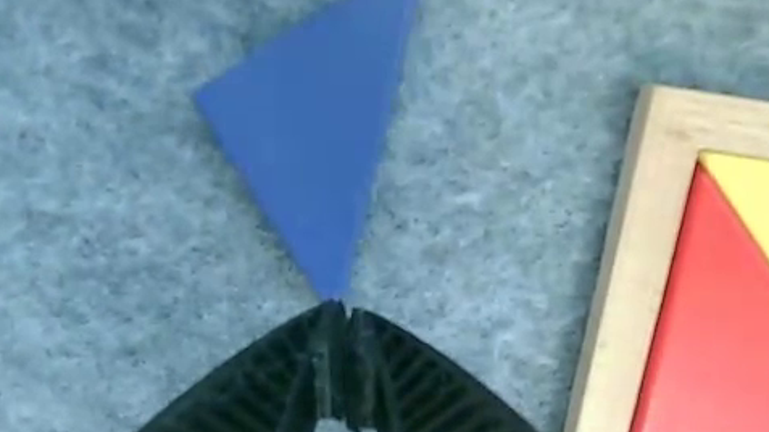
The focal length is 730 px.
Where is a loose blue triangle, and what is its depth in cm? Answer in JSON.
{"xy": [316, 116], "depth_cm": 13.2}
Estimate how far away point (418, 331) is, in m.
0.144
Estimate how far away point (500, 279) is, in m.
0.141
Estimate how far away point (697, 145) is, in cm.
12.5
